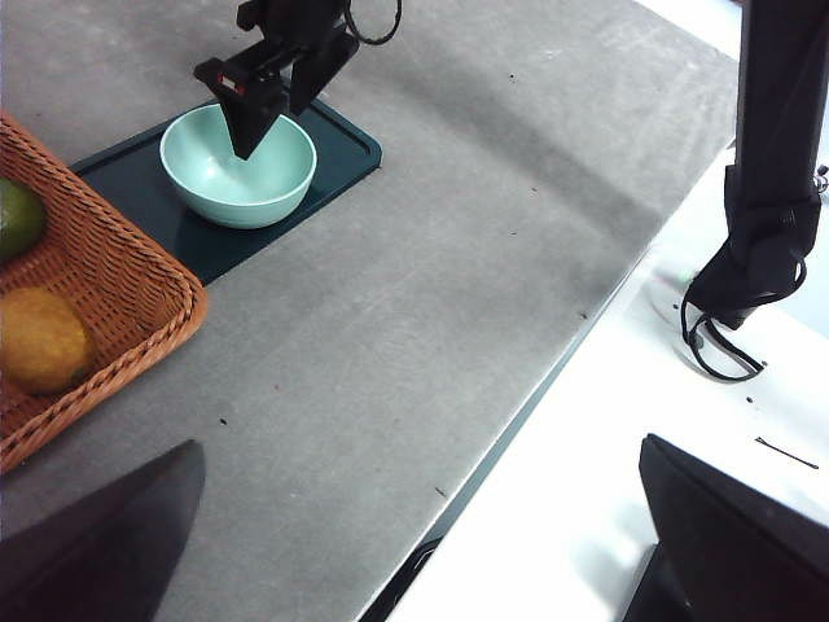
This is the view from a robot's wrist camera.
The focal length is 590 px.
For the fingertips to be even with the orange-brown fruit near <39, 340>, the arm must advance 22 cm.
The sideways correction needed to align the end effector with the orange-brown fruit near <39, 340> is 23 cm to the left.
